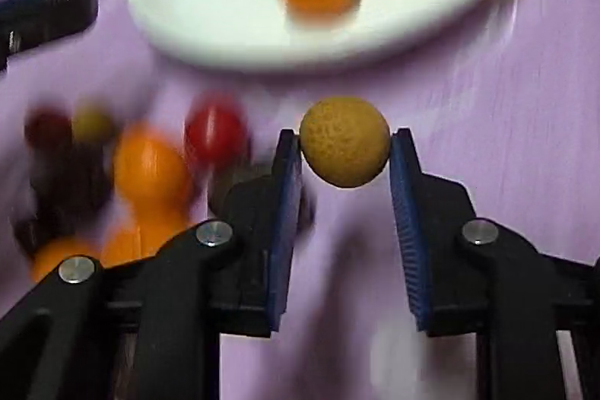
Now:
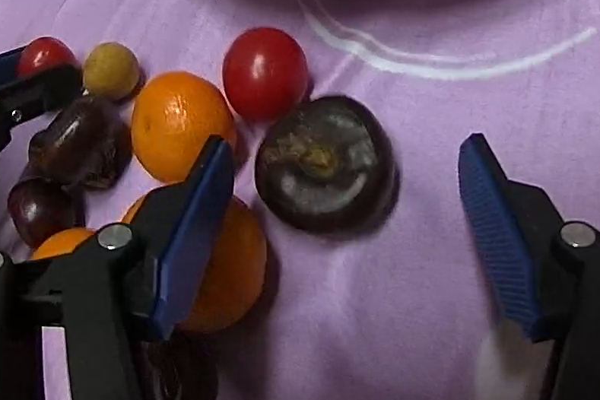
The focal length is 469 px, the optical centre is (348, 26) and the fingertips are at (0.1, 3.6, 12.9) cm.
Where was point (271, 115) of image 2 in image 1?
[219, 167]
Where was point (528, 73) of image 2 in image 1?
[418, 133]
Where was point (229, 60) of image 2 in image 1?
[187, 121]
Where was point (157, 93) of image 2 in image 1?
[134, 139]
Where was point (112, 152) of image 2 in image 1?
[97, 185]
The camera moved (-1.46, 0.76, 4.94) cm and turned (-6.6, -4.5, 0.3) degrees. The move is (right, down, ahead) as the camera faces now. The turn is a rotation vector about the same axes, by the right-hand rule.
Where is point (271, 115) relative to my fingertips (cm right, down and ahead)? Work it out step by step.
Match in image 1: (219, 167)
Lens distortion: too large to triangulate
Estimated depth ≈ 14.6 cm
Right of the camera = (x − centre x) × depth ÷ focal length = (271 − 348) × 14.6 ÷ 469 = -2.4 cm
Down from the camera = (y − centre y) × depth ÷ focal length = (115 − 26) × 14.6 ÷ 469 = 2.8 cm
From the fingertips = (right, down, depth) − fingertips = (-2.4, 2.8, 14.6) − (0.1, 3.6, 12.9) = (-2.5, -0.8, 1.7) cm
Is that point where the fingertips would close? no
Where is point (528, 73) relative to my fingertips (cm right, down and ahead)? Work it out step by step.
Match in image 1: (418, 133)
Lens distortion: too large to triangulate
Estimated depth ≈ 14.3 cm
Right of the camera ≈ 5.8 cm
Down from the camera ≈ 1.5 cm
From the fingertips = (right, down, depth) − fingertips = (5.8, 1.5, 14.3) − (0.1, 3.6, 12.9) = (5.7, -2.1, 1.4) cm
Is that point where the fingertips would close? no
